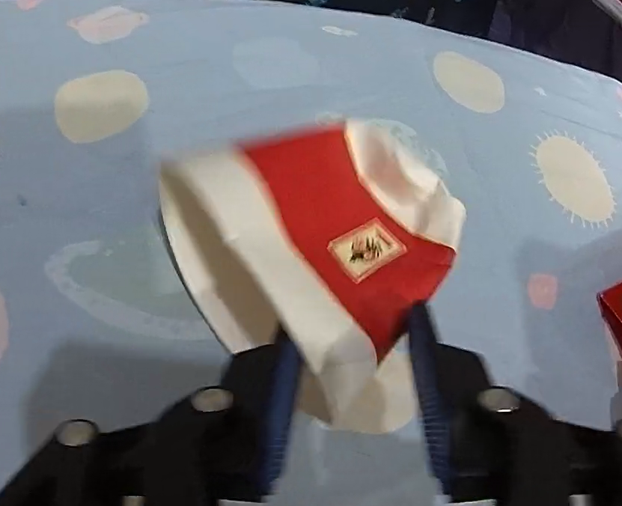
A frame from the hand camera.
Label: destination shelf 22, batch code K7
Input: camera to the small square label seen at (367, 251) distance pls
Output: approx. 12.9 cm
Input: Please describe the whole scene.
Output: A black gripper with two fingers is reaching over a crumpled red and white paper item that looks like a cup lying on its side. It rests on a light blue patterned cloth, with part of a red object at the right edge and a dark area beyond the cloth at the top.
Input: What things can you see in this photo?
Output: I can see a red and white paper cup-like item, a two-fingered black gripper, a patterned cloth, and part of a red object at the right edge.
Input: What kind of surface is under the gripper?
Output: It is a light blue cloth printed with pale rounded shapes and a few pink spots.
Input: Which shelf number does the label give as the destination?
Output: The label gives shelf 22 as the destination.
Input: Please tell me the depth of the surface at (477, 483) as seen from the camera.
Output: approx. 6.8 cm
